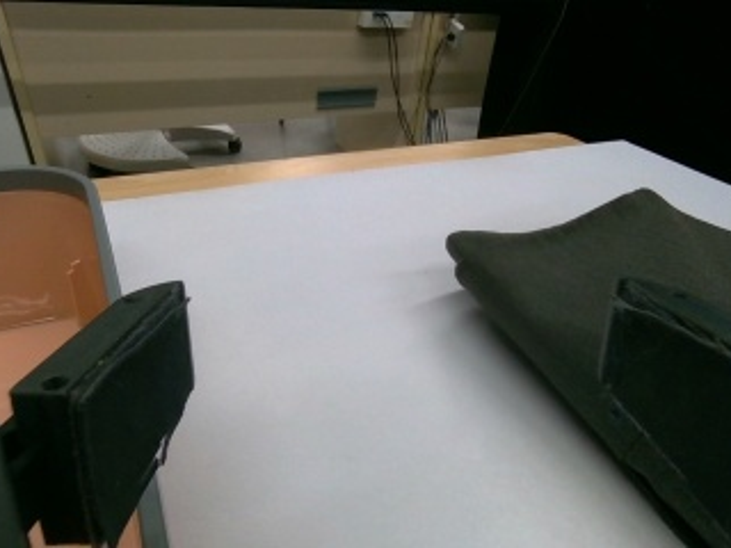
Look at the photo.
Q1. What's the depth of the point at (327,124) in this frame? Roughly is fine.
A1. Its depth is about 254 cm.

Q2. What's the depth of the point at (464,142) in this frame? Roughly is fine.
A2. Its depth is about 65 cm.

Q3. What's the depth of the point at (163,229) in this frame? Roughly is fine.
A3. Its depth is about 37 cm.

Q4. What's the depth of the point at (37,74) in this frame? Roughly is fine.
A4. Its depth is about 116 cm.

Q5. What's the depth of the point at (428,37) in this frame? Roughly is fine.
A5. Its depth is about 159 cm.

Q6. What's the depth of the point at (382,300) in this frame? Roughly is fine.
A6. Its depth is about 32 cm.

